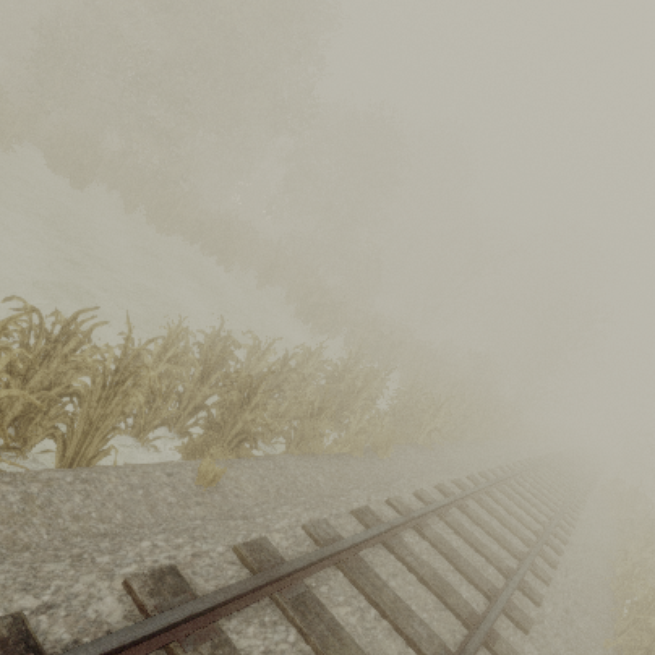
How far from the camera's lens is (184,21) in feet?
70.9

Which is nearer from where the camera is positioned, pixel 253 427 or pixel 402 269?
pixel 253 427

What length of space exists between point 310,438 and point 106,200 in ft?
54.5

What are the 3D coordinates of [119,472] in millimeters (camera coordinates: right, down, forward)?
(-2023, 1417, 4929)

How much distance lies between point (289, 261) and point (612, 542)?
17764 millimetres

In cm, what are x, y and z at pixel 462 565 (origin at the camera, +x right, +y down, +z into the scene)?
(192, 339, 722)

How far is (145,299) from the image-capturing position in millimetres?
13373

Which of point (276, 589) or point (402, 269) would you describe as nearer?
point (276, 589)

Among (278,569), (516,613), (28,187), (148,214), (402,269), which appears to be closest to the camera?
(278,569)

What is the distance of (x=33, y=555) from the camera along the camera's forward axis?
347cm

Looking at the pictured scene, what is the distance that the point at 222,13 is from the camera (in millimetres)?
20323

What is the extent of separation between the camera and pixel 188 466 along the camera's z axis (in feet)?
18.9

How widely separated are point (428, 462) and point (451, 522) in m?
3.36

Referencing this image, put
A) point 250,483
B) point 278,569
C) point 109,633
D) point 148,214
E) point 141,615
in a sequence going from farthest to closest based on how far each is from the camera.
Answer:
1. point 148,214
2. point 250,483
3. point 278,569
4. point 141,615
5. point 109,633

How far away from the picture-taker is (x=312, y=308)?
21.4m

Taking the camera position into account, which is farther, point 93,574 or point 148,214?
point 148,214

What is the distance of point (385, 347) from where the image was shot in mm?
22308

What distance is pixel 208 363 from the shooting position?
23.9 feet

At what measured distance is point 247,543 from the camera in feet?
15.5

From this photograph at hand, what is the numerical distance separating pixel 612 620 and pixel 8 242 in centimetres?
1464

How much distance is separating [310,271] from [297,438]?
57.3 ft
